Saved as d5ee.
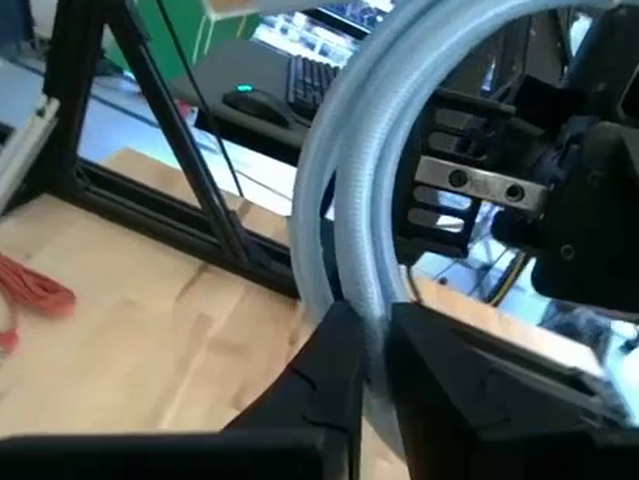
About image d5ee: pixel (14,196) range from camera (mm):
520
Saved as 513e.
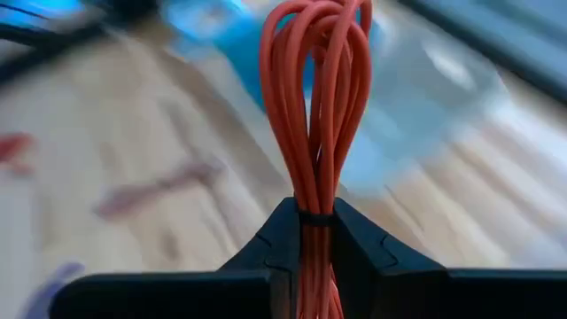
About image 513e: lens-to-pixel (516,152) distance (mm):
338
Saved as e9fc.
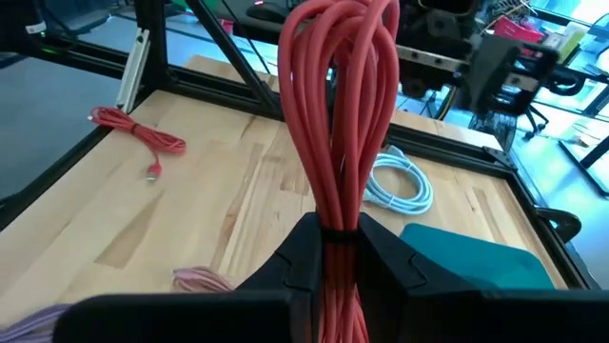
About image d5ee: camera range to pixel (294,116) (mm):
905
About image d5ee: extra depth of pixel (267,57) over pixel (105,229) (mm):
687
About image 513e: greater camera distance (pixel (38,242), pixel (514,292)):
pixel (38,242)
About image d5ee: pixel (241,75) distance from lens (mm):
1006
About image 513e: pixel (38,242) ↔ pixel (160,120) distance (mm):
221
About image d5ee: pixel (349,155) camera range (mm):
103
